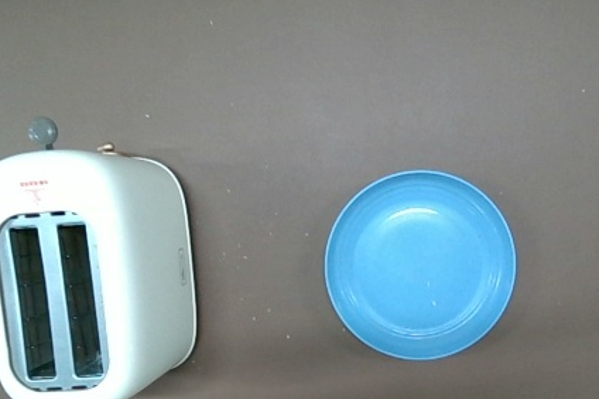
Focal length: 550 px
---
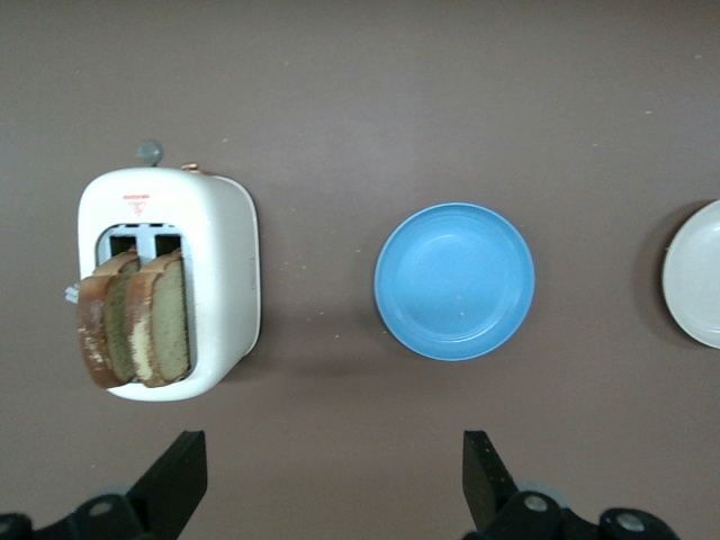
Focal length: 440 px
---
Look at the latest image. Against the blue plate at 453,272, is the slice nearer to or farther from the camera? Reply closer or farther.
closer
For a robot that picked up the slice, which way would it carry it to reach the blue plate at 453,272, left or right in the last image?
right
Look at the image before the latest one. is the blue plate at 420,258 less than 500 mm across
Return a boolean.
true
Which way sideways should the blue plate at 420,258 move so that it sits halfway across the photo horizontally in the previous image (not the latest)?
left
